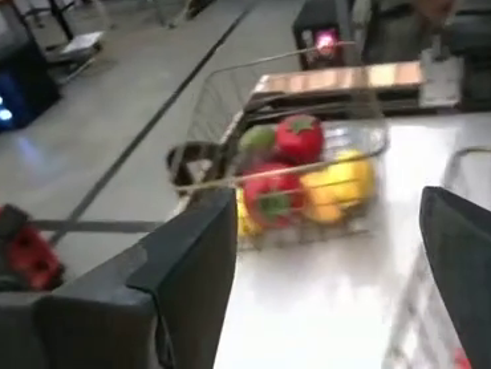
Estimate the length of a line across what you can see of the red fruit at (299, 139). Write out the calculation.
Actual span ~ 6.1 cm
Endpoints: (276, 139), (323, 139)
Span in the image = 323 - 276 = 47 px
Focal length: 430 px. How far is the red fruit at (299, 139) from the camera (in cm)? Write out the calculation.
Distance from the camera = focal length * actual span / span in the image = 430 * 6.1 / 47 = 55.8 cm
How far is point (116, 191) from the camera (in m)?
2.121
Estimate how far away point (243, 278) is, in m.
0.457
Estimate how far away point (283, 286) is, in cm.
43.7
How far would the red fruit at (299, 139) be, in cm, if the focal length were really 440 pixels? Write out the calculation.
Distance from the camera = focal length * actual span / span in the image = 440 * 6.1 / 47 = 57.1 cm
